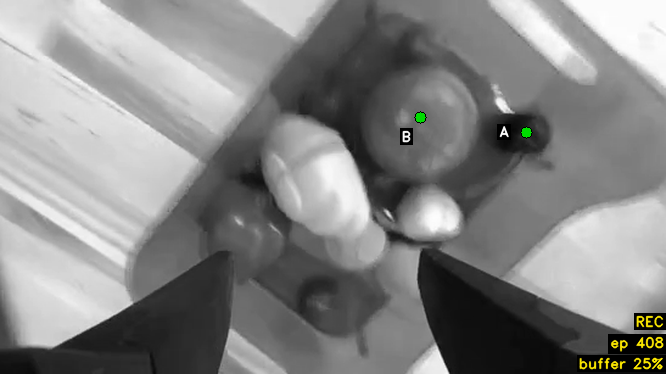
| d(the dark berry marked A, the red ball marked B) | 6.5 cm |
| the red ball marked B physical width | 5.4 cm |
